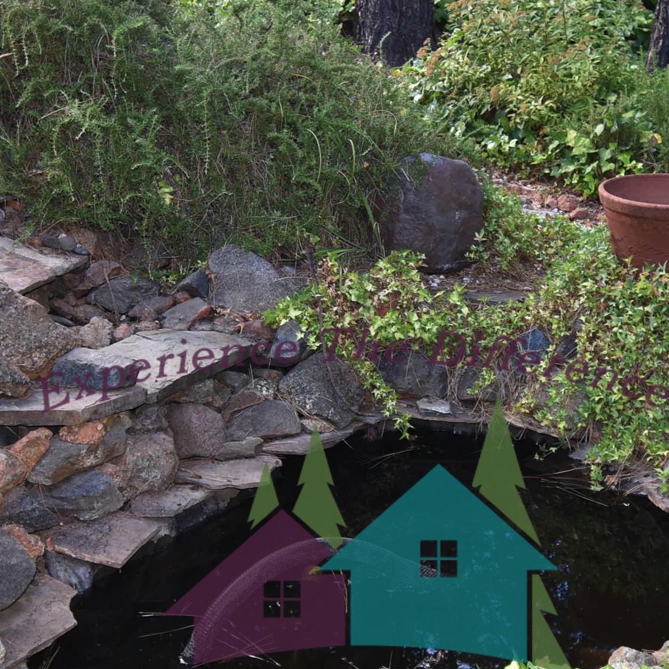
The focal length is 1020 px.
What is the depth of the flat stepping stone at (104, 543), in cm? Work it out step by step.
Edge pixels: (51, 551), (161, 524)
Physical size ≈ 30.7 cm
Size in pixels = sqrt((161 - 51)^2 + (551 - 524)^2) = 113 px
Depth = focal length * physical size / size in pixels = 1020 * 30.7 / 113 = 277.1 cm
